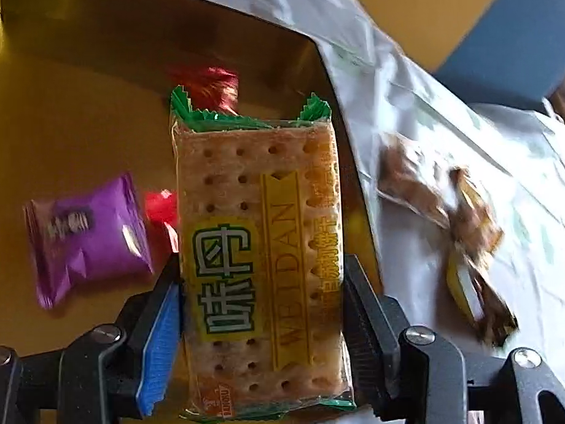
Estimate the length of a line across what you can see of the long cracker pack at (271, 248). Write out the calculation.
Actual size ≈ 4.5 cm
Edge pixels: (179, 254), (342, 245)
Apparent size = √((342 - 179)² + (254 - 245)²) = 163 px
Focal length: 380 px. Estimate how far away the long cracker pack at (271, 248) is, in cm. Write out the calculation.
Depth = focal length × actual size / apparent size = 380 × 4.5 / 163 = 10.5 cm
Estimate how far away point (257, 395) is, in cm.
9.1
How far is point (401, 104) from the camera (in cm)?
41.0
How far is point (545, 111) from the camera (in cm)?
94.1
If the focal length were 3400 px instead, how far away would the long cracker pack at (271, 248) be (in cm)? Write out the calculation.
Depth = focal length × actual size / apparent size = 3400 × 4.5 / 163 = 93.9 cm
